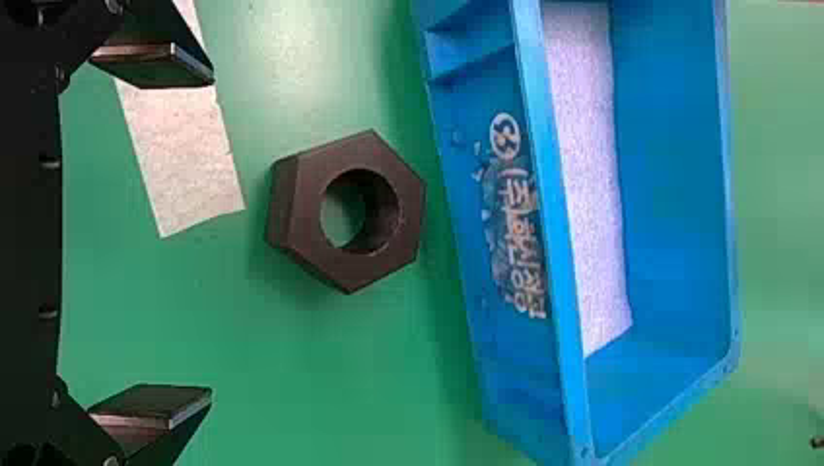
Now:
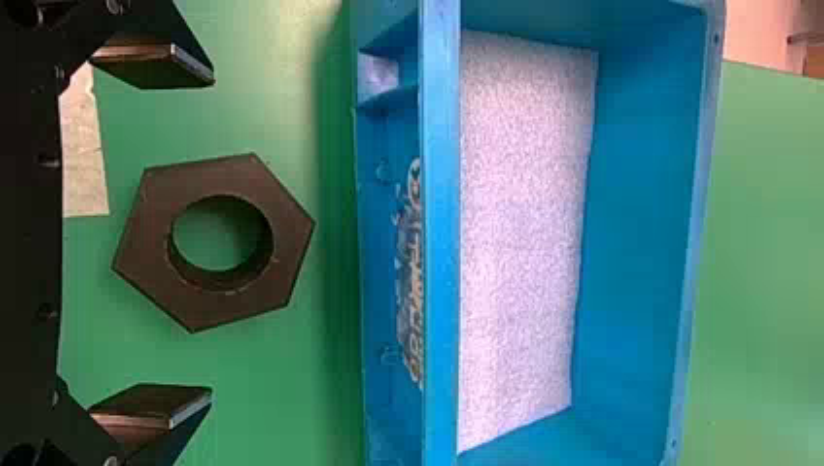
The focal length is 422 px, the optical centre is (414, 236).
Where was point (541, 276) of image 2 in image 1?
[592, 211]
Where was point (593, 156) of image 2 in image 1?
[618, 97]
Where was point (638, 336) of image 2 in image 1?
[688, 246]
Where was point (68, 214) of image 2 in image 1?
[214, 214]
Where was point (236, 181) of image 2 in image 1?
[364, 155]
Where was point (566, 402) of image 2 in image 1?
[628, 323]
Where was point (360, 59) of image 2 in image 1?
[428, 37]
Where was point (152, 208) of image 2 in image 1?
[306, 188]
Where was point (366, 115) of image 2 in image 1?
[436, 87]
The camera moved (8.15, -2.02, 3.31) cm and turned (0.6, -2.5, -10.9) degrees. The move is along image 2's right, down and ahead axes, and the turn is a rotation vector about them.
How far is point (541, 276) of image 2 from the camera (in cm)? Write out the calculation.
Same point in image 1: (592, 211)
Lens distortion: small
Corrected for the turn = (592, 211) rotated by (-0.6, 2.5, 10.9) degrees = (615, 251)
Shift in x = 615 - 541 = 74 px
Pixels from centre = 615 - 414 = 201 px
Depth = (focal length * move right - pixels from centre * move ahead) / shift = (422 * 8.15 - 201 * 3.31) / 74 = (3439.3 - 665.31) / 74 = 2773.99 / 74 = 37.5 cm
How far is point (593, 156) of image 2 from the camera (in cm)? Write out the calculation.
Same point in image 1: (618, 97)
Lens distortion: small
Corrected for the turn = (618, 97) rotated by (-0.6, 2.5, 10.9) degrees = (663, 142)
Shift in x = 663 - 593 = 70 px
Pixels from centre = 663 - 414 = 249 px
Depth = (focal length * move right - pixels from centre * move ahead) / shift = (422 * 8.15 - 249 * 3.31) / 70 = (3439.3 - 824.19) / 70 = 2615.11 / 70 = 37.4 cm
